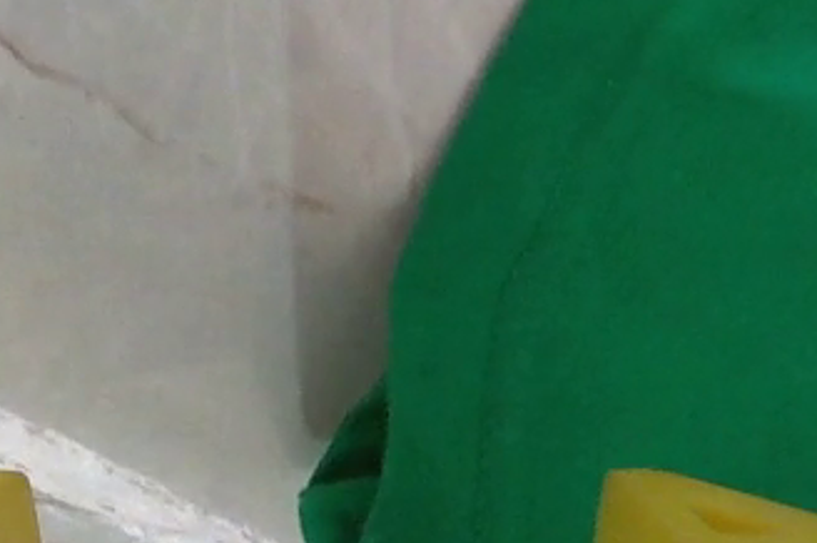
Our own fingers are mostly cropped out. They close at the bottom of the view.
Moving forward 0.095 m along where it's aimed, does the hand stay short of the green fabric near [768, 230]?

Nope.

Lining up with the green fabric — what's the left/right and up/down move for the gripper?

0.063 m to the right / 0.003 m up.

